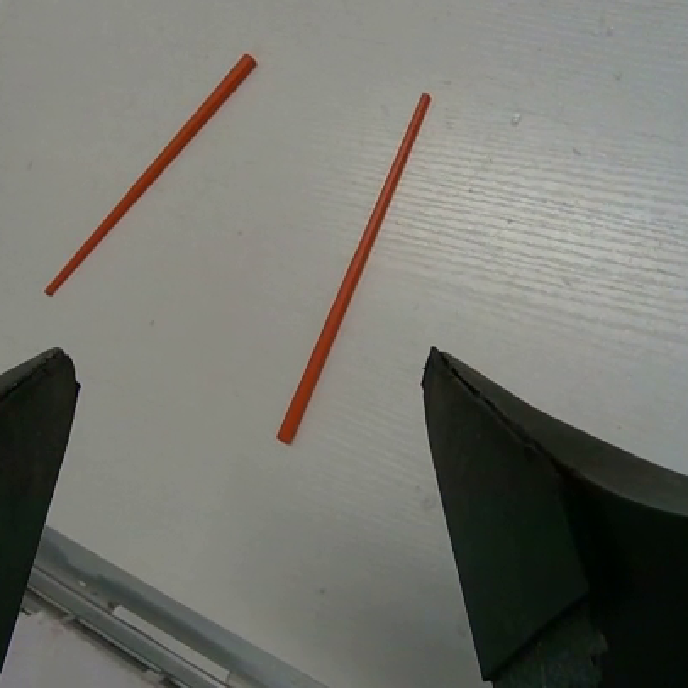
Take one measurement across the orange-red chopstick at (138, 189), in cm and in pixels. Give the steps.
Physical size ≈ 18.8 cm
Opposite edges: (48, 295), (252, 57)
Apparent size = √((252 - 48)² + (295 - 57)²) = 313 px
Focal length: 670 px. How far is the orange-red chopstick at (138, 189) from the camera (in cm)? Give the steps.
Depth = focal length × physical size / apparent size = 670 × 18.8 / 313 = 40.2 cm
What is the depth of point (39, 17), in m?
0.446
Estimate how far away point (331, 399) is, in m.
0.331
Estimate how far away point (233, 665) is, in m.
0.339
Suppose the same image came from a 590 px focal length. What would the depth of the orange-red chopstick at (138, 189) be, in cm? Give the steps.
Depth = focal length × physical size / apparent size = 590 × 18.8 / 313 = 35.4 cm
